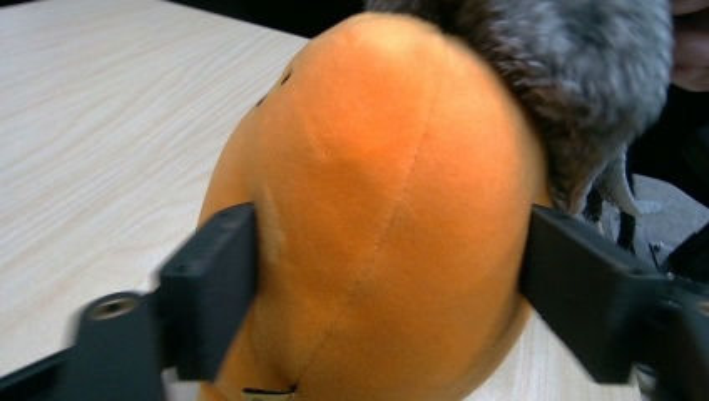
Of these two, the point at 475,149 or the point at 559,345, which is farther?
the point at 559,345

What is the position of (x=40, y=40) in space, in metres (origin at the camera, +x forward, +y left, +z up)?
(0.339, 0.295, 0.151)

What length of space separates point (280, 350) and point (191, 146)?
20.8 centimetres

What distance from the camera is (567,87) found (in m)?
0.085

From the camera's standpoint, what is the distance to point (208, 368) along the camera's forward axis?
0.063m

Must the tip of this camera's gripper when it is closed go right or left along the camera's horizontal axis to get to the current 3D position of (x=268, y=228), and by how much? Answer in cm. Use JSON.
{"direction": "left", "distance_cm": 2.9}

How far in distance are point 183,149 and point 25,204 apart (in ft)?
0.289

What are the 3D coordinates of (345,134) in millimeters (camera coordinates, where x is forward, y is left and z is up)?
(73, 2, 13)

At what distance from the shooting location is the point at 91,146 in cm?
23.7

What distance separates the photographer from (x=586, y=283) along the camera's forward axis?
0.220ft

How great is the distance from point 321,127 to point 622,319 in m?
0.064

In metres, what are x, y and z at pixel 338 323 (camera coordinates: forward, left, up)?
(0.076, 0.003, -0.026)

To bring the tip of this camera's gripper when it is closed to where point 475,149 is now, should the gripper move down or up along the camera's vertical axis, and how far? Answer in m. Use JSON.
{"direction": "up", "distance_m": 0.018}

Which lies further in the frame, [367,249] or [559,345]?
[559,345]

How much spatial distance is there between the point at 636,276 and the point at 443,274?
0.105 feet

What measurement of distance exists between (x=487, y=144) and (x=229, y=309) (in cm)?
6.2

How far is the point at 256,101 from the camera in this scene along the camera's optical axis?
30.7cm

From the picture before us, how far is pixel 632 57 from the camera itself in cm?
9.6

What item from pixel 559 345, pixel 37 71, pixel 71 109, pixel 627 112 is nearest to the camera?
pixel 627 112

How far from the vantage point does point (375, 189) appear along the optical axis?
0.072 metres

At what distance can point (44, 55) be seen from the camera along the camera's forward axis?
0.319 m

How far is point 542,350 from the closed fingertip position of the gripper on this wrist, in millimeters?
116

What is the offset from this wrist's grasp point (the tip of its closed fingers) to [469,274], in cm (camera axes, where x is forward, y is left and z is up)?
(-3.7, -1.4, -0.8)

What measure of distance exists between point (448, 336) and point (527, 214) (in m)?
0.033

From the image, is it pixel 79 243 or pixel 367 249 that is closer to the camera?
pixel 367 249

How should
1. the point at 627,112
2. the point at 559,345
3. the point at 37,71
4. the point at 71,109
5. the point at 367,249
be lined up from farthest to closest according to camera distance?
the point at 37,71 → the point at 71,109 → the point at 559,345 → the point at 627,112 → the point at 367,249

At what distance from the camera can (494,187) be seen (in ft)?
0.247
